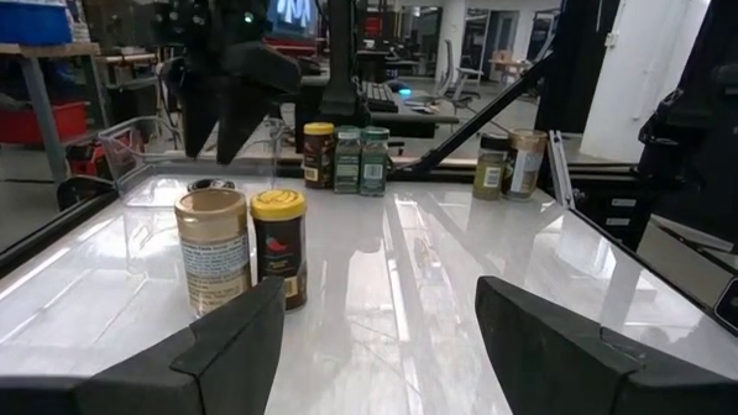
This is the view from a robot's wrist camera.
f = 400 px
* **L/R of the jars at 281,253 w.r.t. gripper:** Left
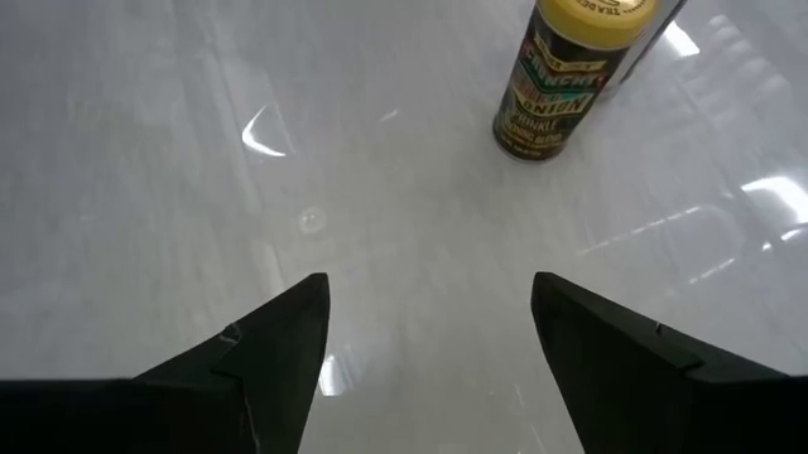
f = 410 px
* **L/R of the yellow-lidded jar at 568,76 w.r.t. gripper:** Right
